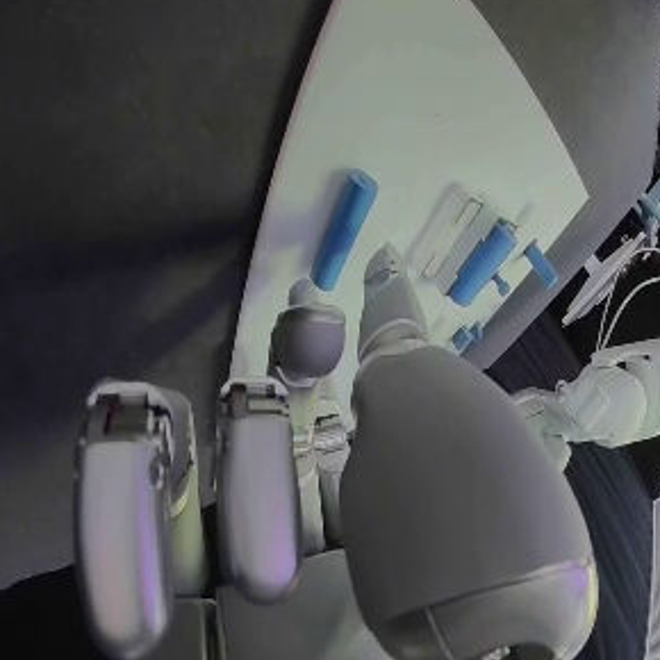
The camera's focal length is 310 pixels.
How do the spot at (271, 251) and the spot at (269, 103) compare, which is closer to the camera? spot at (269, 103)
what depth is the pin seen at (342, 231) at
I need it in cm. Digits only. 13.7
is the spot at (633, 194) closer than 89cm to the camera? Yes.
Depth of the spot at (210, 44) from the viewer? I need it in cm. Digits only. 7.8
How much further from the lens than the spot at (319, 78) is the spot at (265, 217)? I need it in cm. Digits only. 3.2
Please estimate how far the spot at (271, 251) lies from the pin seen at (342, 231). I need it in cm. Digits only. 3.4
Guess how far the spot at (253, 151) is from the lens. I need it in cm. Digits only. 11.1
